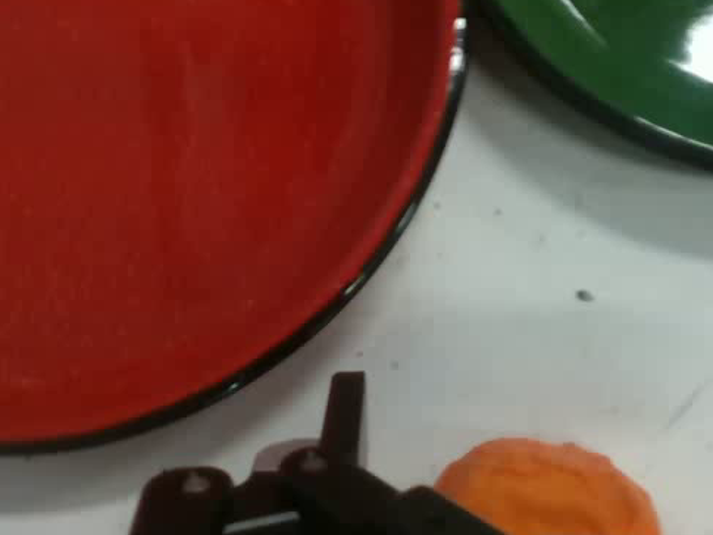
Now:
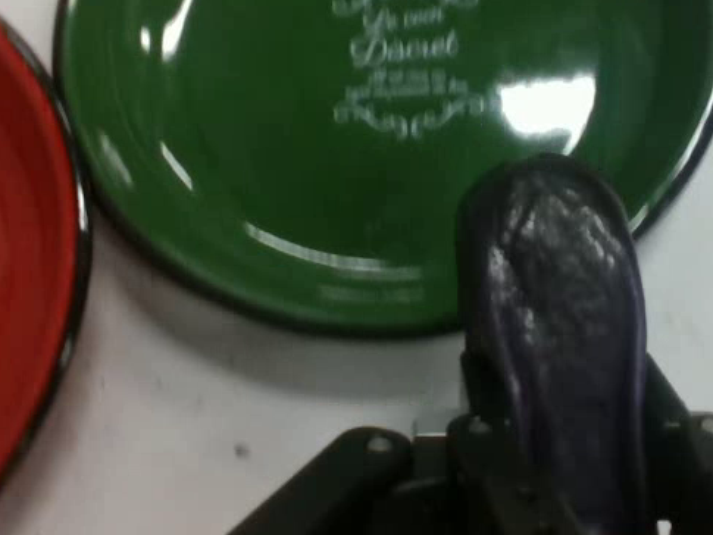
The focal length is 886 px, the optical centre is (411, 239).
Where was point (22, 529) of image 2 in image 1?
[347, 345]
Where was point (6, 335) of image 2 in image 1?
[348, 142]
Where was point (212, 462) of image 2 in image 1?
[553, 304]
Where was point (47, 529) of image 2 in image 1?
[373, 349]
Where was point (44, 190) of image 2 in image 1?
out of view
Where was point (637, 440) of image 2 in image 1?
out of view
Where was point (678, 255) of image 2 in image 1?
out of view
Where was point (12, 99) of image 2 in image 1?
out of view
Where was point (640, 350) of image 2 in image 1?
out of view
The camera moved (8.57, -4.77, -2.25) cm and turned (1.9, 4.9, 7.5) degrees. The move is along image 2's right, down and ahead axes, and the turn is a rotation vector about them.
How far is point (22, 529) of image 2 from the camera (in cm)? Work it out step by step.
In image 1: (347, 345)
Lens distortion: small
Corrected for the turn = (347, 345) rotated by (-1.9, -4.9, -7.5) degrees = (286, 389)
Shift in x = 286 − 22 = 264 px
Pixels from centre = 286 − 411 = -125 px
Depth = (focal length × move right − pixels from centre × move ahead) ÷ shift = (886 × 8.57 − (-125) × (-2.25)) ÷ 264 = (7593.02 − 281.25) ÷ 264 = 7311.77 ÷ 264 = 27.7 cm
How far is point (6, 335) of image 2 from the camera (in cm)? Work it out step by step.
In image 1: (348, 142)
Lens distortion: small
Corrected for the turn = (348, 142) rotated by (-1.9, -4.9, -7.5) degrees = (261, 185)
Shift in x = 261 − 6 = 255 px
Pixels from centre = 261 − 411 = -150 px
Depth = (focal length × move right − pixels from centre × move ahead) ÷ shift = (886 × 8.57 − (-150) × (-2.25)) ÷ 255 = (7593.02 − 337.5) ÷ 255 = 7255.52 ÷ 255 = 28.5 cm
